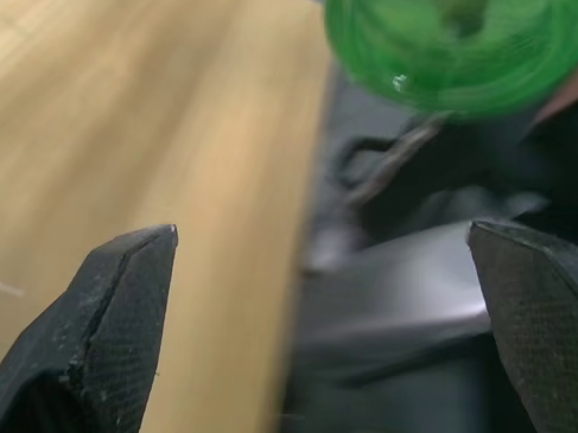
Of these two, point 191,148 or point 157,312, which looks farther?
point 191,148

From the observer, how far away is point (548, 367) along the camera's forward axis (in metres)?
0.073

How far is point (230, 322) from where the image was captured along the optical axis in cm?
26.4

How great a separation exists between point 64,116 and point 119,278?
28.9 centimetres

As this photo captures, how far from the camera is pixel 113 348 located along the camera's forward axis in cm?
6.7

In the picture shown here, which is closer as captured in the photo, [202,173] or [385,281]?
[202,173]

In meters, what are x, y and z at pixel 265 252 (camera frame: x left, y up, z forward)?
(0.015, -0.023, 0.299)

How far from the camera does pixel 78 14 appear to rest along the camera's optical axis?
38.7 centimetres

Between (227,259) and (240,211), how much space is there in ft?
0.127

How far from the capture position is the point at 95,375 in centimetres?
6.2

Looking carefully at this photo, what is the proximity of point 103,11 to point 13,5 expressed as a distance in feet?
0.229

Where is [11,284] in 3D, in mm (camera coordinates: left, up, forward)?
(145, -35, 242)

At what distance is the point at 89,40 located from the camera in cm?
37.1

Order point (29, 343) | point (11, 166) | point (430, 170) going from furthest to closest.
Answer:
point (430, 170)
point (11, 166)
point (29, 343)

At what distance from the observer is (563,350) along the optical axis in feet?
0.229

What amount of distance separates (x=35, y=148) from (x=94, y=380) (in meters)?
0.278

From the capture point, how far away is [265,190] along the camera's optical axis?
1.084 ft

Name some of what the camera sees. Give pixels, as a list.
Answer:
- green bottle (465, 8)
